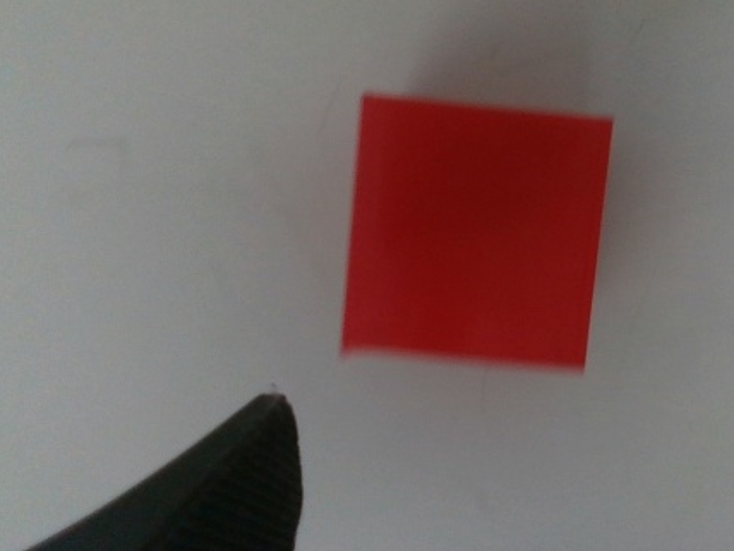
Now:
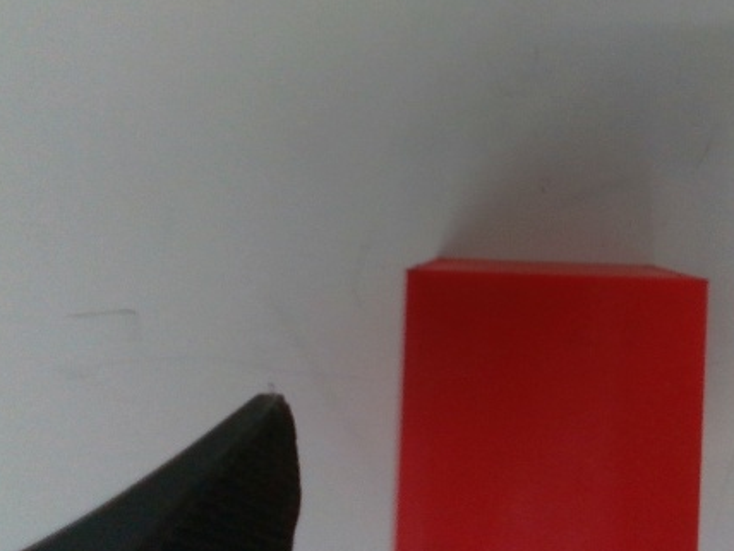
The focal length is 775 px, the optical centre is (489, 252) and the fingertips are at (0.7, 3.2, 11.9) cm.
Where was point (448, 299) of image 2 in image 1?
[397, 127]
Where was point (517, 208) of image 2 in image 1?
[469, 69]
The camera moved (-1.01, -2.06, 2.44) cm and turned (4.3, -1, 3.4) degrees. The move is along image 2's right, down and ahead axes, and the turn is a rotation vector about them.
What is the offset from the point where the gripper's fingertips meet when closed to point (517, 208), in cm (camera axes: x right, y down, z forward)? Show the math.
Same point in image 1: (469, 69)
Lens distortion: small
With the camera's turn undone = (469, 69) rotated by (-4.3, 1, -3.4) degrees = (474, 131)
Parallax in y = 131 − 208 = -77 px
Pixels from centre = 131 − 252 = -121 px
Depth = (focal length × move down − pixels from centre × move ahead) ÷ parallax = (775 × (-2.06) − (-121) × 2.44) ÷ (-77) = (-1596.5 − (-295.24)) ÷ (-77) = -1301.26 ÷ (-77) = 16.9 cm
Right of the camera = (x − centre x) × depth ÷ focal length = (517 − 489) × 16.9 ÷ 775 = 0.6 cm
Down from the camera = (y − centre y) × depth ÷ focal length = (208 − 252) × 16.9 ÷ 775 = -1.0 cm
Offset = (right, down, depth) − fingertips = (0.6, -1.0, 16.9) − (0.7, 3.2, 11.9) = (-0.1, -4.2, 5.0) cm
Is that point where the fingertips would close? no
